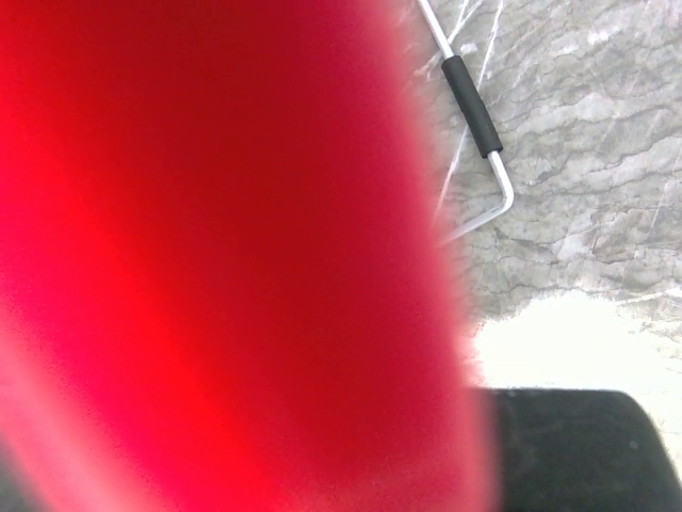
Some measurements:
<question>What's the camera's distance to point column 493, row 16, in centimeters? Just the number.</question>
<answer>19.1</answer>
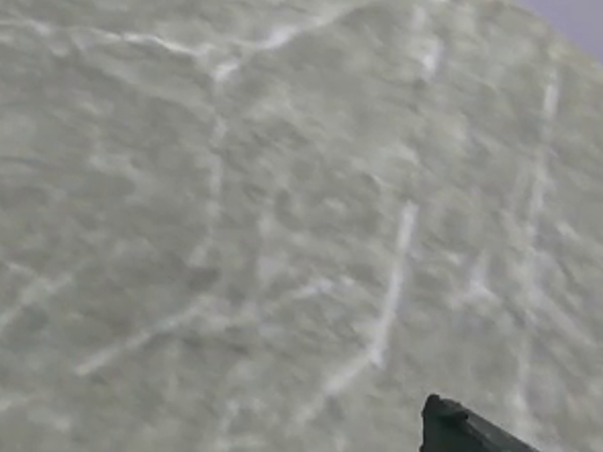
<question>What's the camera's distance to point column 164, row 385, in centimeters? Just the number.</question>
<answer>40.6</answer>
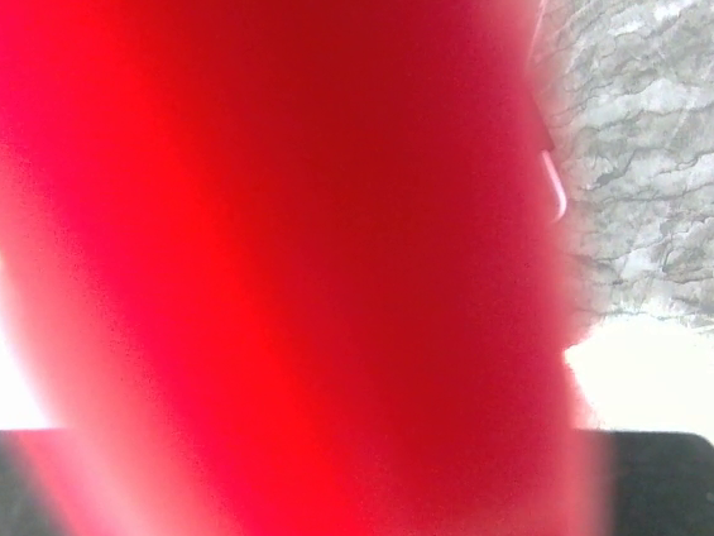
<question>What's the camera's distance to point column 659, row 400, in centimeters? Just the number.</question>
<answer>17.2</answer>
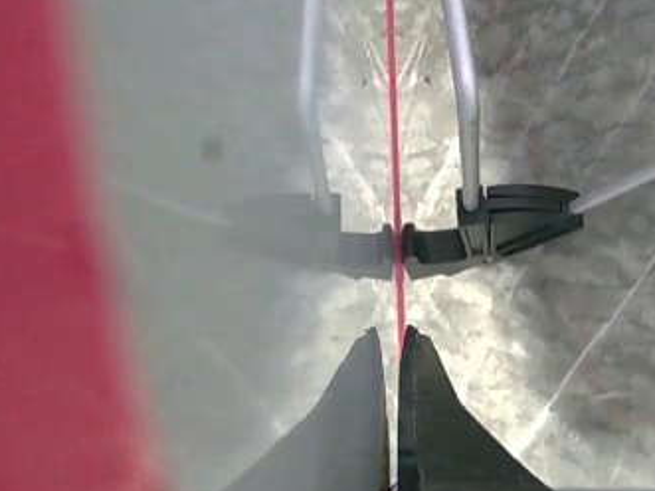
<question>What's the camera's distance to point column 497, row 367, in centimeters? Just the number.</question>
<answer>30.1</answer>
